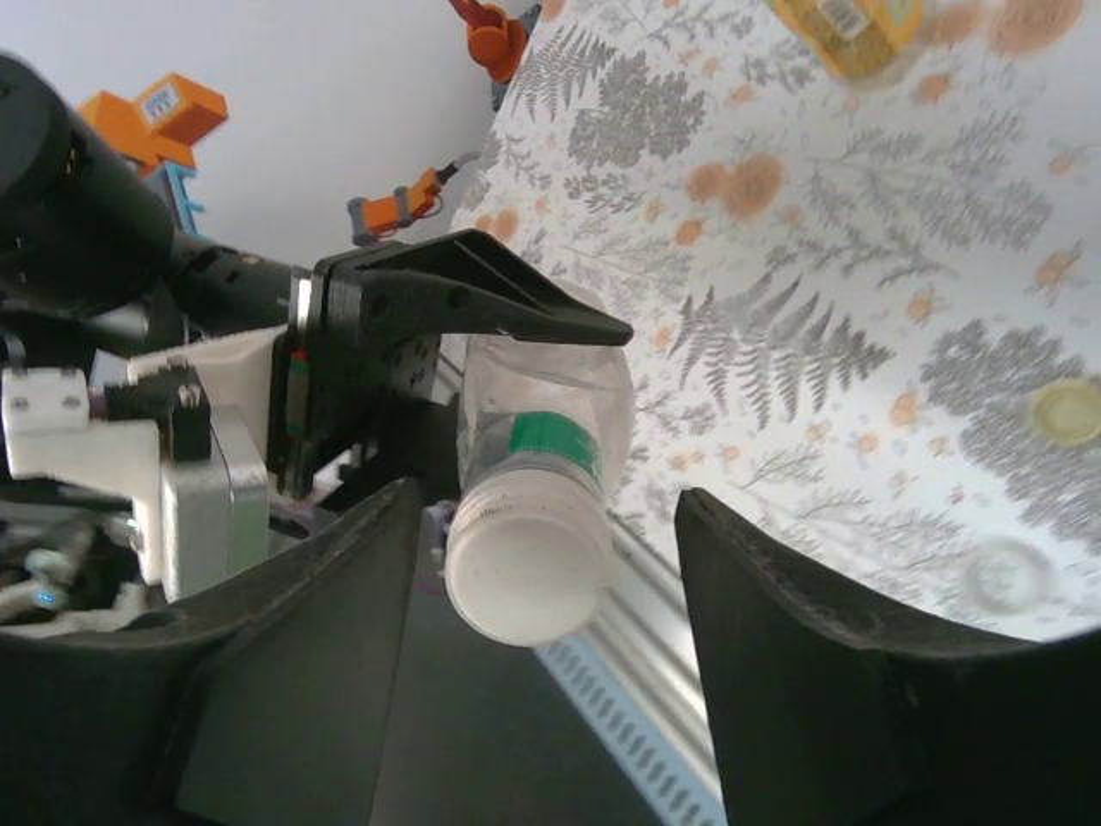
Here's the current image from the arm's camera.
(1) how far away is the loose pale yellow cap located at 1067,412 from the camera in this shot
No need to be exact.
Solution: 32 centimeters
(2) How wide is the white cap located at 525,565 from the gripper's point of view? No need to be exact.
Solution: 4 centimeters
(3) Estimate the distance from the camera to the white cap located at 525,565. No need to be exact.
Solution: 16 centimeters
